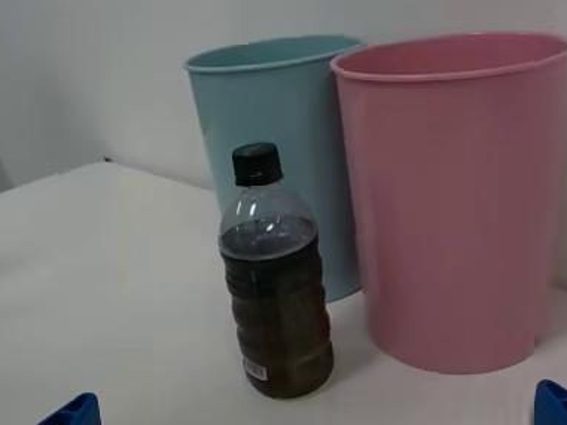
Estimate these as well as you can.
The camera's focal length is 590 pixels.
The PET bottle measures 0.068 m across.
The PET bottle lies at roughly 0.387 m from the camera.
The true length of the PET bottle, not its pixel size, is 0.185 m.
